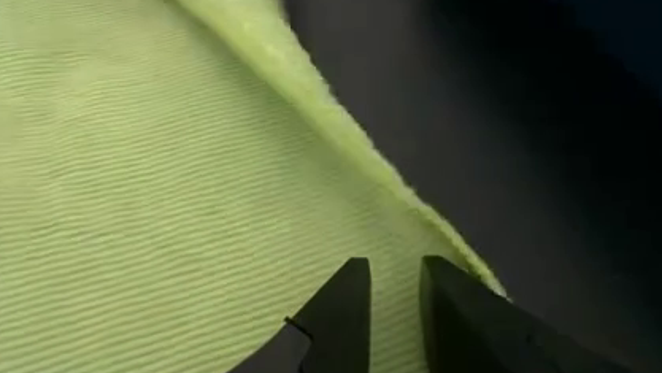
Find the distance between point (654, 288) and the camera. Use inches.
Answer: 5.1 inches
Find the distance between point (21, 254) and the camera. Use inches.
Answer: 4.9 inches
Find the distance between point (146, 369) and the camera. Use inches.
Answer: 4.4 inches
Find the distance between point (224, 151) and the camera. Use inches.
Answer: 5.8 inches
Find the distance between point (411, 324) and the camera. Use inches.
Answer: 4.7 inches
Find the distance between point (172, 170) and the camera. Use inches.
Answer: 5.6 inches
